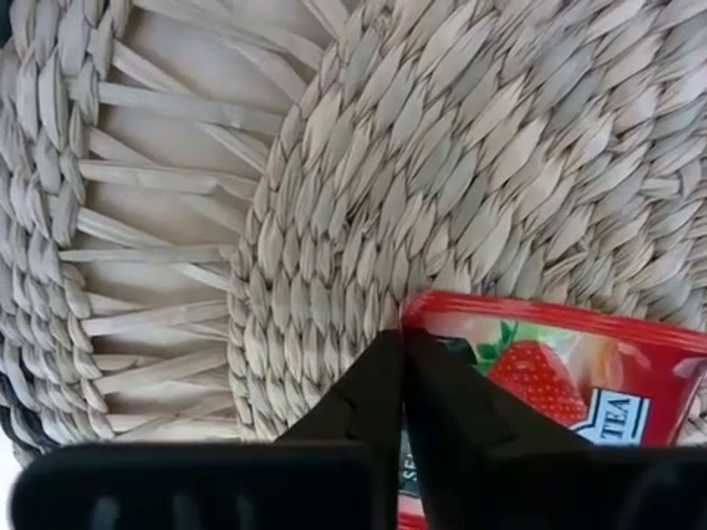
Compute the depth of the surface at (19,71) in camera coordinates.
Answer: 8.9cm
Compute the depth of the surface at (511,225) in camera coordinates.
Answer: 9.6cm
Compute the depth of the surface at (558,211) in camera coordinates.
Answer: 9.4cm
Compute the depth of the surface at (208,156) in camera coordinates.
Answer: 9.4cm
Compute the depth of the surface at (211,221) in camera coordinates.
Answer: 9.9cm
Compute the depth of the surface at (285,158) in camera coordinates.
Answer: 9.3cm
